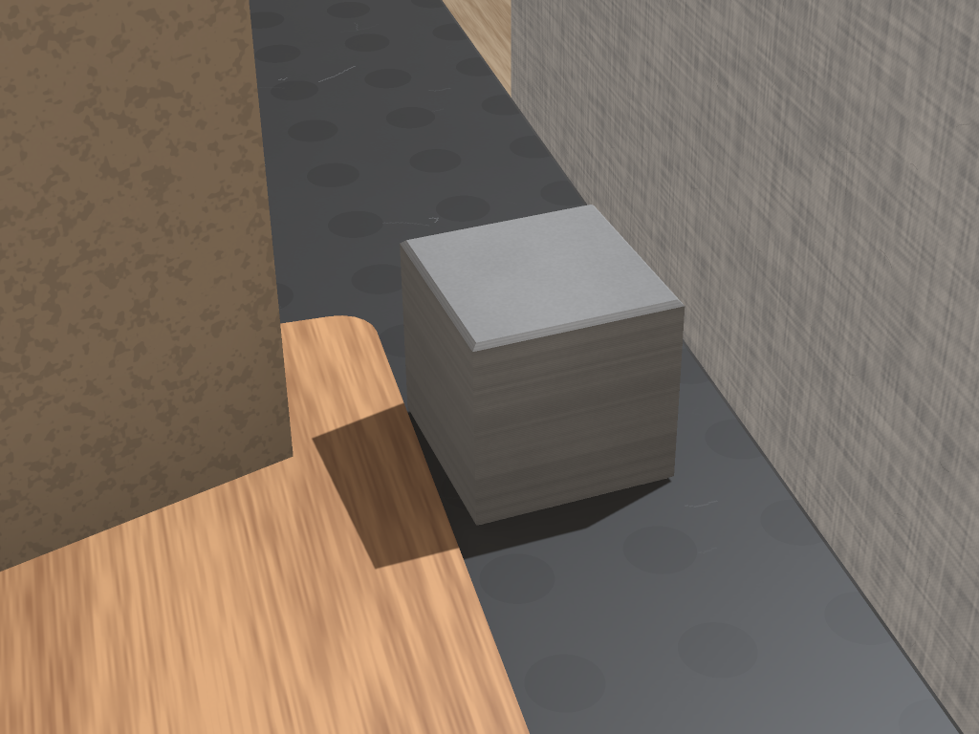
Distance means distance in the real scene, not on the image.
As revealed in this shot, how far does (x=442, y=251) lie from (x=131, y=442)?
0.074m

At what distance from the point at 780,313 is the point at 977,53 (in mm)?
261

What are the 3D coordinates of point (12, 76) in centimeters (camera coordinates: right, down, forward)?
(-8.0, -4.9, 27.8)

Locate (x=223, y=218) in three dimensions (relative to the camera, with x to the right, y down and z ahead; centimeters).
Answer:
(-5.1, -2.8, 31.6)

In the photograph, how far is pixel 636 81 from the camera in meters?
1.080

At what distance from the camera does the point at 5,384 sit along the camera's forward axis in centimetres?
30.5

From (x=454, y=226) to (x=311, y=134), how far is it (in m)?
0.072

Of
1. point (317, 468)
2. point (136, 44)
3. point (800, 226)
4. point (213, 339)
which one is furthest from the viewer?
point (800, 226)

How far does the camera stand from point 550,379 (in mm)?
324

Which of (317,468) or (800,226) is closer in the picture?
(317,468)

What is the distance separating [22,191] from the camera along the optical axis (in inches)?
11.39

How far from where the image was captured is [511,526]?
339 mm

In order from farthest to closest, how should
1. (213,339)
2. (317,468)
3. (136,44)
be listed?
1. (317,468)
2. (213,339)
3. (136,44)

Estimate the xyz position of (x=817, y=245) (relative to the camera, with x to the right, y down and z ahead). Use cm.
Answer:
(16.9, -6.3, 85.4)

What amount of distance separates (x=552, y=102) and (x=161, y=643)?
100.4 cm

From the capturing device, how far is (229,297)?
1.068 ft

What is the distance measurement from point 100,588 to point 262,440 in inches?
1.87

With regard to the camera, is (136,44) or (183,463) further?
(183,463)

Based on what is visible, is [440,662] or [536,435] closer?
[440,662]

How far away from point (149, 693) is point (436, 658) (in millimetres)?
52

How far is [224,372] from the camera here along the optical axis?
0.333 metres

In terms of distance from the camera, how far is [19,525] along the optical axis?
322 millimetres

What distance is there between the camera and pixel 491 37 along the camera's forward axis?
2.548 metres
